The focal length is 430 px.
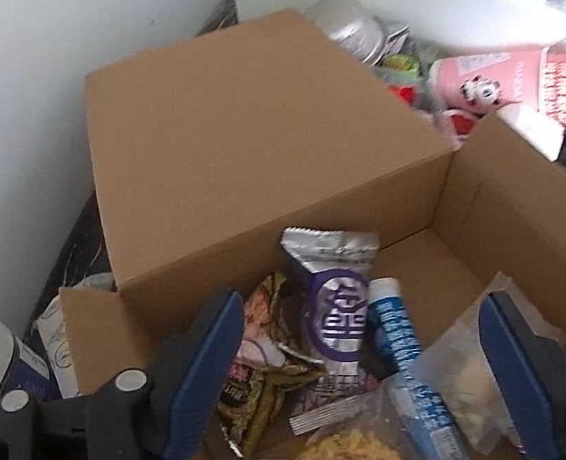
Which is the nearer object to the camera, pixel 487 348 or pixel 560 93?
pixel 487 348

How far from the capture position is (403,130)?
0.914 feet

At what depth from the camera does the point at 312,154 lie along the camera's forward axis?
0.879 feet

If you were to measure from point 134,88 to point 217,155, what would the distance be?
125 mm

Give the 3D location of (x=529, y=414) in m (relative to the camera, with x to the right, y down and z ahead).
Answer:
(0.048, 0.040, 0.071)

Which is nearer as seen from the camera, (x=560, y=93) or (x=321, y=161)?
(x=321, y=161)

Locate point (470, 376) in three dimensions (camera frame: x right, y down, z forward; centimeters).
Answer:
(10.6, 8.9, 22.3)

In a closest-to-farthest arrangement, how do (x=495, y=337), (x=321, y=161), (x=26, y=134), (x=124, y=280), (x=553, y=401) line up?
(x=553, y=401) → (x=495, y=337) → (x=124, y=280) → (x=321, y=161) → (x=26, y=134)

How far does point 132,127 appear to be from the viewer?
11.76 inches

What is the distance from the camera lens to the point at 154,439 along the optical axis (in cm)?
7.0

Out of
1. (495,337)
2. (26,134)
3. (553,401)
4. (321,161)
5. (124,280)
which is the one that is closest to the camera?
(553,401)

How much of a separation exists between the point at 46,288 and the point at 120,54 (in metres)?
0.28

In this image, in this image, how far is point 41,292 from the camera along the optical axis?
358 mm

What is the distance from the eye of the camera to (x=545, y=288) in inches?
9.23

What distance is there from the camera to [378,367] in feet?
0.83

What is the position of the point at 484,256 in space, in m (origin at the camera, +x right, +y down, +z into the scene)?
(0.144, 0.022, 0.284)

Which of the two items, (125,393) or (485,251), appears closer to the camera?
(125,393)

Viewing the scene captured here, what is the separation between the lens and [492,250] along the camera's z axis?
0.27 m

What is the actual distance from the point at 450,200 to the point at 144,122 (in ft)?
0.77

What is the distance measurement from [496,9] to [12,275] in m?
0.50

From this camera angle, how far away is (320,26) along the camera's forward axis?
0.38 m

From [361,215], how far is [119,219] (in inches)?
6.00

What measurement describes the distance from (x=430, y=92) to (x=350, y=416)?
0.34 m
